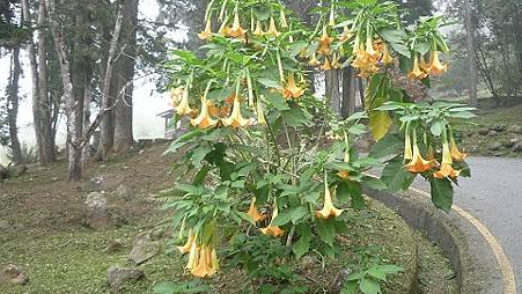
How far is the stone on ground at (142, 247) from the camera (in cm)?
453.1
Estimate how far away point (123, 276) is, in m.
3.79
